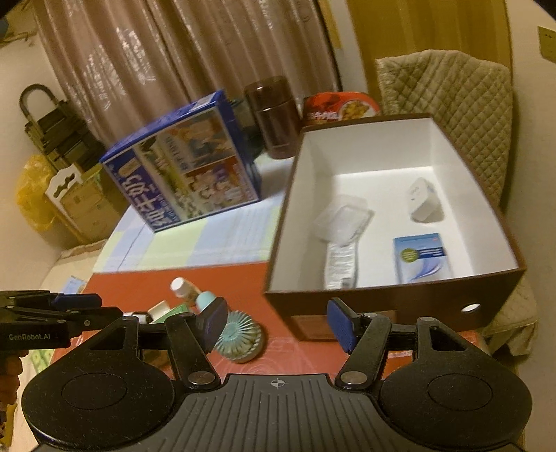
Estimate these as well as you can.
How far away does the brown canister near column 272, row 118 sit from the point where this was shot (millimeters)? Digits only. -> 552
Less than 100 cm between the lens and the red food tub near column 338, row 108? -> yes
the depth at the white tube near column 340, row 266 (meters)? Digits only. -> 0.35
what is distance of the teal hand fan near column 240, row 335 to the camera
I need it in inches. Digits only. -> 12
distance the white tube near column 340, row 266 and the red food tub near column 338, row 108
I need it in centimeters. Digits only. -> 39
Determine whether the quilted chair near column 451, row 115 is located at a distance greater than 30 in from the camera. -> no
